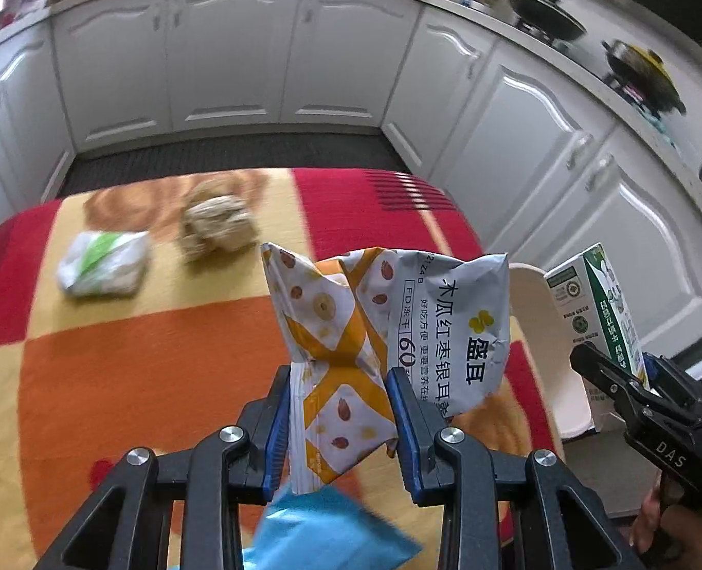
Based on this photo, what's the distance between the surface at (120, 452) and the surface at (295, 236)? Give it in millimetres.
~218 millimetres

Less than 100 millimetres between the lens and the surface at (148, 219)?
no

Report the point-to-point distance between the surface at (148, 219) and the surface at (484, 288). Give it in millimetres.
~273 millimetres

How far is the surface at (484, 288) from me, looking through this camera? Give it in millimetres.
~135 millimetres

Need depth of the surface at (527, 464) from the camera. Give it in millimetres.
~64 millimetres

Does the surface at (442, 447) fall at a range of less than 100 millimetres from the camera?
yes

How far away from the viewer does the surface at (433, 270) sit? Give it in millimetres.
~133 millimetres

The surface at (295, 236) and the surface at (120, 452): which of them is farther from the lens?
the surface at (295, 236)

